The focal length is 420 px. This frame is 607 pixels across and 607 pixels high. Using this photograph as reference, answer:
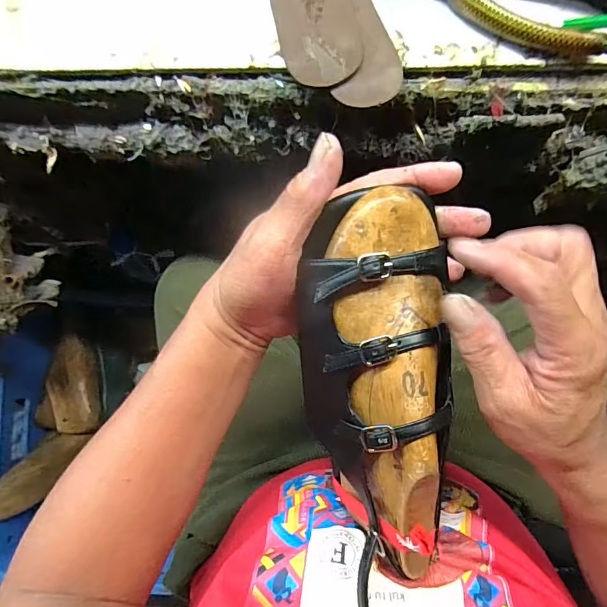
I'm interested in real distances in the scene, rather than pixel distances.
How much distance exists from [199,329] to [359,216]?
126 millimetres

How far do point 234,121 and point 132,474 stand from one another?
264 millimetres

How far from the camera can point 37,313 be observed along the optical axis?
0.790m

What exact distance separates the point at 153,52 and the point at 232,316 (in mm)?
199

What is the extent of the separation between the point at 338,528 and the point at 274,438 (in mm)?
171

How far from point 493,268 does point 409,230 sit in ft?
0.176

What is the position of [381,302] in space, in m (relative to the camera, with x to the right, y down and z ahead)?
(0.045, 0.001, 0.236)

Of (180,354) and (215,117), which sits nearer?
(180,354)

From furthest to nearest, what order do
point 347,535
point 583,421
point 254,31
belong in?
point 254,31, point 347,535, point 583,421

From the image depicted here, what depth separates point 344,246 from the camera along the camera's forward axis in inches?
9.45

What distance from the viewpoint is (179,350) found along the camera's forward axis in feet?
0.929

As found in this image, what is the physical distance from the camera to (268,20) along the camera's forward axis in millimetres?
316

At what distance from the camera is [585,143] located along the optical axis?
338 millimetres

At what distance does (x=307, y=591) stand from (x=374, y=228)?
229 millimetres

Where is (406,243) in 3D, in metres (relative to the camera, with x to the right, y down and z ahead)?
(0.059, -0.032, 0.237)

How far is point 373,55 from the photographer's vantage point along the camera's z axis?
30.5cm

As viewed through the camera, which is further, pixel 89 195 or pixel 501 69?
pixel 89 195

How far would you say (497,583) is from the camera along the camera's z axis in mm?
245

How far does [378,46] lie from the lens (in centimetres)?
30.6

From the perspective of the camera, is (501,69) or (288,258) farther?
(501,69)

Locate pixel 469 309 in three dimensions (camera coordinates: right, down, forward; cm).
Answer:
(8.6, 0.4, 21.1)

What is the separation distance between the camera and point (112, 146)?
374 mm

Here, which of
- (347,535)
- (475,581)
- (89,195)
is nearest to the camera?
(475,581)
